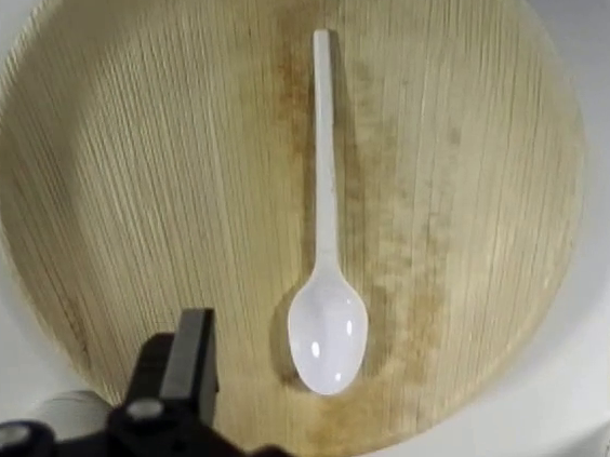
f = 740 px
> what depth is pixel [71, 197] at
13 inches
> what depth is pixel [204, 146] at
13 inches
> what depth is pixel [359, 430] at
14 inches
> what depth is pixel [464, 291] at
14 inches
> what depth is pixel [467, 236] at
13 inches
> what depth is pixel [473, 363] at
13 inches
